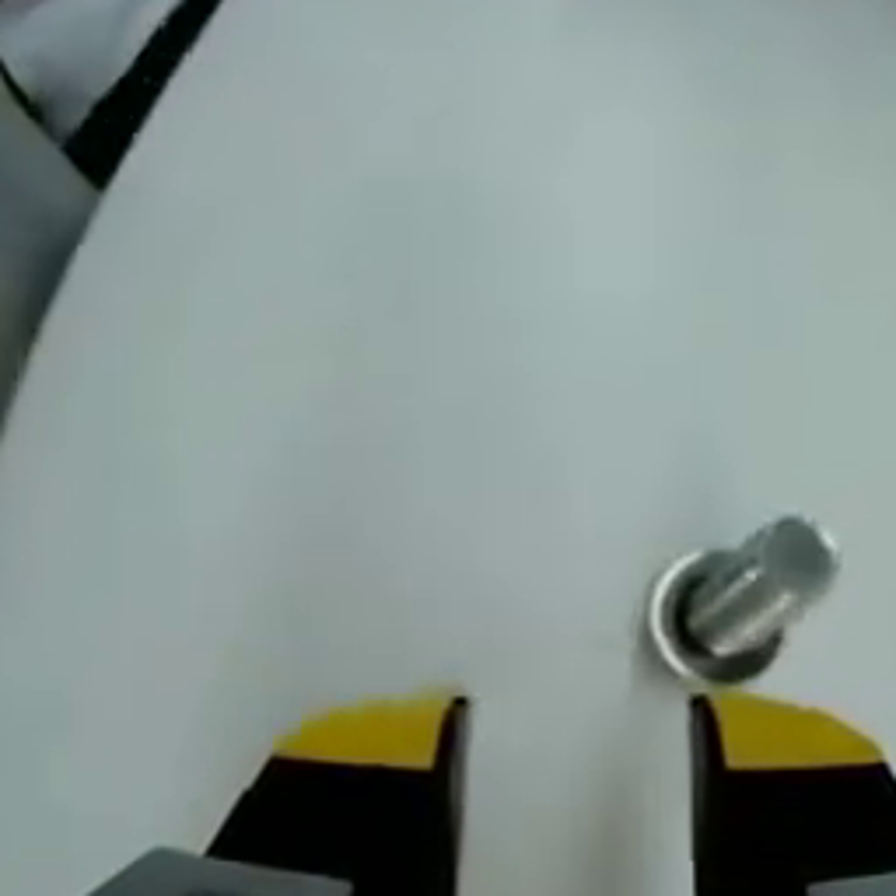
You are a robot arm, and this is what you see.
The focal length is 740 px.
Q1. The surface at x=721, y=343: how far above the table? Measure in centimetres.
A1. ~0.0 cm.

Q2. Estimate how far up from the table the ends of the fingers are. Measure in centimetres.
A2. ~5.5 cm.

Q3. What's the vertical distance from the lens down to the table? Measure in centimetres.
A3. ~19.3 cm.

